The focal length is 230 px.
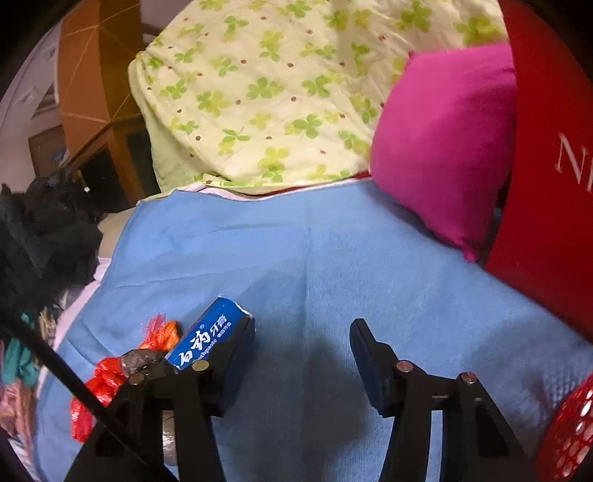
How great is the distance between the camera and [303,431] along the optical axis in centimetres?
13.7

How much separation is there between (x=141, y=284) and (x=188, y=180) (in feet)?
2.033

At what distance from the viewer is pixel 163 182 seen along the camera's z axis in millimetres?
837

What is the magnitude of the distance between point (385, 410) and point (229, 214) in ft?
1.670

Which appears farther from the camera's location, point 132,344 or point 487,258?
point 132,344

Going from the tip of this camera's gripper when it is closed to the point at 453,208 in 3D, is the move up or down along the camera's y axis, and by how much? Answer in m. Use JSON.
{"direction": "up", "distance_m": 0.104}

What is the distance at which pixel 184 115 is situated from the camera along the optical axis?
0.625 m

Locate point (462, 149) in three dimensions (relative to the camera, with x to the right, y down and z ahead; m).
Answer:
(0.198, -0.137, 0.200)

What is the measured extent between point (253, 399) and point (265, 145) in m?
0.699

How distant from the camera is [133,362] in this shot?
6.27 inches

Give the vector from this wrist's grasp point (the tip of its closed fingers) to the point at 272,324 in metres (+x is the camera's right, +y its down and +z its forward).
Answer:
(-0.030, 0.029, 0.100)

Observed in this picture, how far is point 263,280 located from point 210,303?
0.077m

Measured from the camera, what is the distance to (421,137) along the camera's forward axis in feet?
0.824

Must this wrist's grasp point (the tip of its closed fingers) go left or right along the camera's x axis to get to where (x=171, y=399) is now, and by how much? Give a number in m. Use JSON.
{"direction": "left", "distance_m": 0.044}

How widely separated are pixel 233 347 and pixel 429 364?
0.529ft

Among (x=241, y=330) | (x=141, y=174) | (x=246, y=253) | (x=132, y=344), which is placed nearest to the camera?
(x=241, y=330)

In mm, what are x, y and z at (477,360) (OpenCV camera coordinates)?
(158, 88, 143)

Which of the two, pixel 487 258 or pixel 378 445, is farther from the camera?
pixel 487 258

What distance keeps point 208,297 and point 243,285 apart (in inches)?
2.03

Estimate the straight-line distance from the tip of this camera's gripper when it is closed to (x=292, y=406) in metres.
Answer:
0.083

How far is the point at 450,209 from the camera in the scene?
244 millimetres

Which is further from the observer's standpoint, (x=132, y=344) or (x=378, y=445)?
(x=132, y=344)

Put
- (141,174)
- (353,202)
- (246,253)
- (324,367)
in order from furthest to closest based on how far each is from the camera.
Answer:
(141,174), (353,202), (246,253), (324,367)

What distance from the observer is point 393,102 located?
339 mm

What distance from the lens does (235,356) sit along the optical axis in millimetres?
87

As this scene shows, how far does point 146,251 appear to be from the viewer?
17.66 inches

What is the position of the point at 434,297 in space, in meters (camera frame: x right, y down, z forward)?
(0.141, 0.038, 0.209)
